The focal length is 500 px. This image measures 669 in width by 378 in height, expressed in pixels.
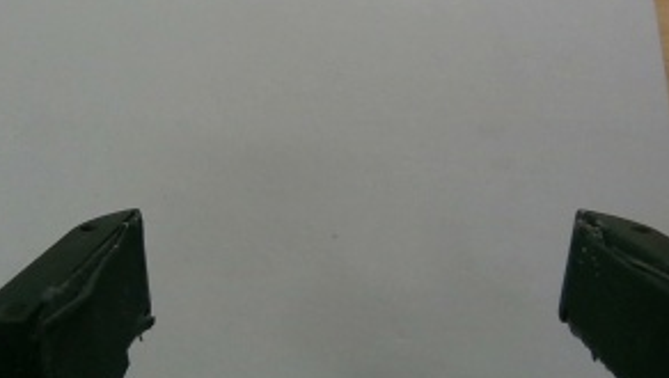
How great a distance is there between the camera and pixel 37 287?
6.6 cm

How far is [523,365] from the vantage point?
0.487 feet

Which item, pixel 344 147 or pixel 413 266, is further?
pixel 344 147

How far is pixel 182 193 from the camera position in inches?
6.89

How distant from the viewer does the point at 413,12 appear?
24.2cm

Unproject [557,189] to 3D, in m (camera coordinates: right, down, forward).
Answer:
(0.081, 0.000, 0.186)

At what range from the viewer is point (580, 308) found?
89 millimetres

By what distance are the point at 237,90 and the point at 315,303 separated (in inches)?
3.88

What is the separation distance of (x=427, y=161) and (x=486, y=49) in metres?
0.07

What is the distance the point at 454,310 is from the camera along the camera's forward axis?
0.16 metres

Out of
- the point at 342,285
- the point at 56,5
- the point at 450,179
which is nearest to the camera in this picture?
the point at 342,285

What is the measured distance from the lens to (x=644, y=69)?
22.5cm

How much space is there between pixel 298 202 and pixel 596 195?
108 mm

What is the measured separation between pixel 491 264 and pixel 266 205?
7.9 cm

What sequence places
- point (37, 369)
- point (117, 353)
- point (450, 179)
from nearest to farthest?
point (37, 369) < point (117, 353) < point (450, 179)

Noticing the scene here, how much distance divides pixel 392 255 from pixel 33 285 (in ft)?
0.39

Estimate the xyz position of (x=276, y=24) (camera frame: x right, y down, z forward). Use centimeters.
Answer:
(-2.7, -7.7, 23.3)

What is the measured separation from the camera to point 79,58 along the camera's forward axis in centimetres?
21.3

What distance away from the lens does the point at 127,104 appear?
19.8 centimetres

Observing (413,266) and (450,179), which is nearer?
(413,266)

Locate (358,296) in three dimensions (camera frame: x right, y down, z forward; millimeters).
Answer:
(7, 34, 157)

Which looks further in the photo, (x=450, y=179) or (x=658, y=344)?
(x=450, y=179)
